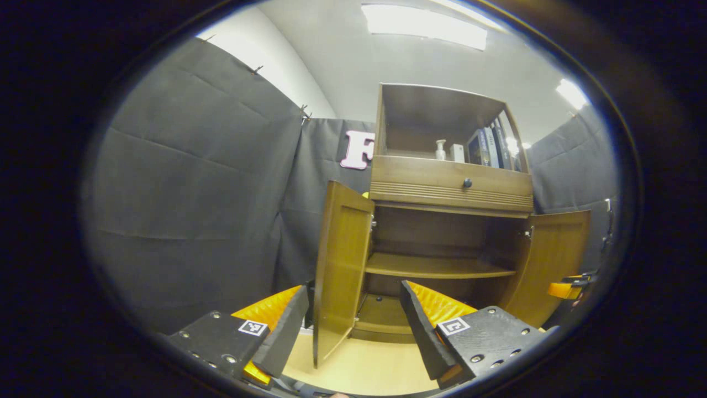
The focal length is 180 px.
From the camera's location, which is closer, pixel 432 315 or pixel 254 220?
pixel 432 315

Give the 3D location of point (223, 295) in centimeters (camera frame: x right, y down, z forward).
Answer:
(-71.0, 58.8, 63.7)

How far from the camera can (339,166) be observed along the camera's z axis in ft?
3.904

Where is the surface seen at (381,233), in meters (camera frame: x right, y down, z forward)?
(0.141, 0.173, 0.815)

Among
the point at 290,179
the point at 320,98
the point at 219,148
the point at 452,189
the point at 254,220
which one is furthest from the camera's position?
the point at 320,98

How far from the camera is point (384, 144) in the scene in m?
0.746

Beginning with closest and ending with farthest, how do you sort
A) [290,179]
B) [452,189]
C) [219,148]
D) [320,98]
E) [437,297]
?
[437,297], [452,189], [219,148], [290,179], [320,98]

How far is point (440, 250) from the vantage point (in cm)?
75.5

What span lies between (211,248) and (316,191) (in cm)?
77.1

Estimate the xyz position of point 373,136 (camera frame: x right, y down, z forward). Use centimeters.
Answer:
(15.2, -53.8, 119.8)

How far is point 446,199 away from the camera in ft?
1.549

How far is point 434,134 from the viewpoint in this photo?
0.855m

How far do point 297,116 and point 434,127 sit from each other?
105.8 cm

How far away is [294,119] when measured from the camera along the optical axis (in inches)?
48.38

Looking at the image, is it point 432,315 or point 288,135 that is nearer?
point 432,315

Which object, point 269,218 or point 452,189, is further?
point 269,218

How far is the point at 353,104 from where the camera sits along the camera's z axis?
2328mm

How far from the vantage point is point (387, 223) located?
0.818 meters

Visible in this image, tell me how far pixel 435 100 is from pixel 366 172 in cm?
68.6

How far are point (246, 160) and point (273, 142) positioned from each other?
26.1cm

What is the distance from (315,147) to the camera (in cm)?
122.8

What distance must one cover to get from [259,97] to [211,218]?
3.182 feet

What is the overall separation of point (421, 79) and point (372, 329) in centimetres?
261.8
